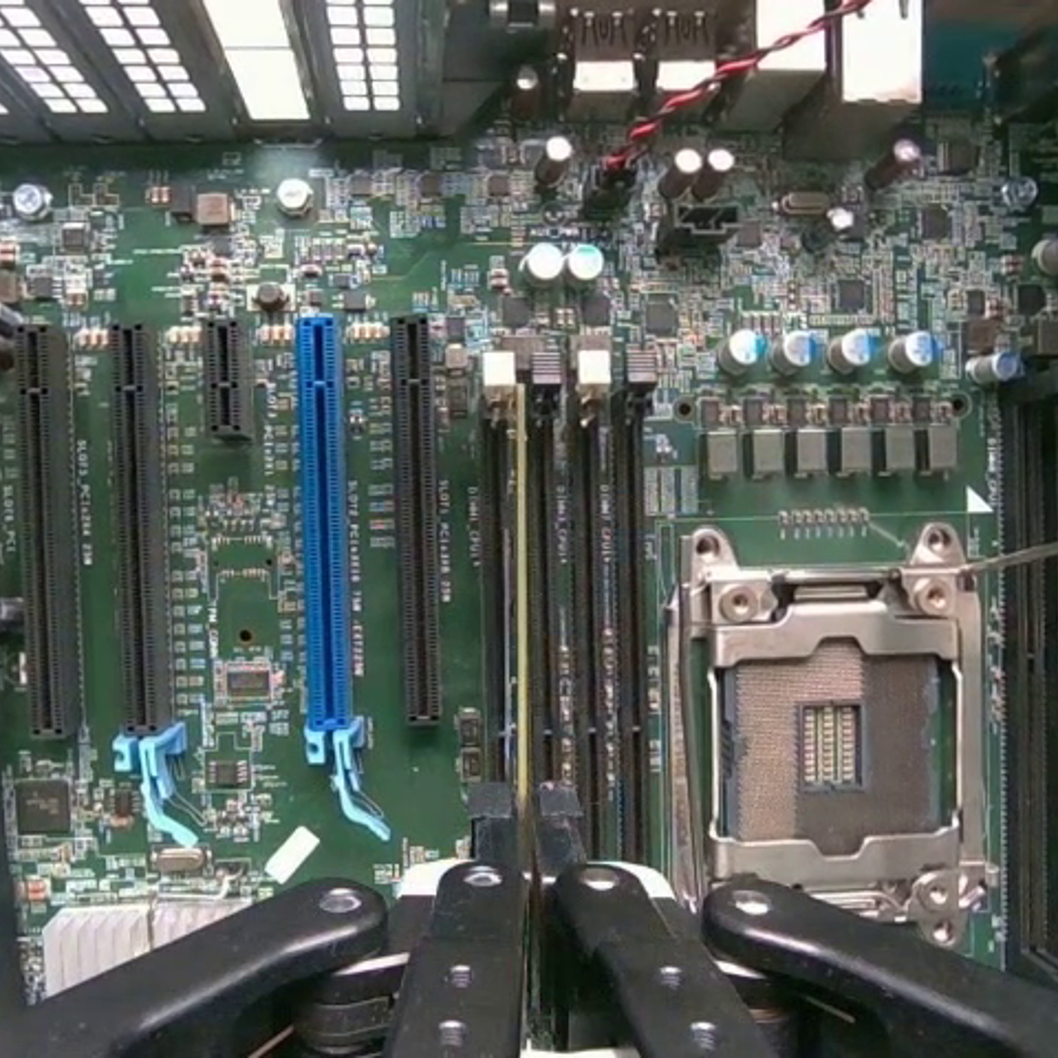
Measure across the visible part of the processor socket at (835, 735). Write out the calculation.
Real size ≈ 7.6 cm
Opposite edges: (673, 739), (982, 733)
Size in the image = sqrt((982 - 673)^2 + (739 - 733)^2) = 309 px
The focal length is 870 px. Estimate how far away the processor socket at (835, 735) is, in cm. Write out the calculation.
Depth = focal length * real size / size in the image = 870 * 7.6 / 309 = 21.4 cm
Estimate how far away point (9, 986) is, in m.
0.197
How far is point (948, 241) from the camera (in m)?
0.208
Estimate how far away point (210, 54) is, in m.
0.164
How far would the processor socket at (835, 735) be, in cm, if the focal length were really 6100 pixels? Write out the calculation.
Depth = focal length * real size / size in the image = 6100 * 7.6 / 309 = 150.0 cm
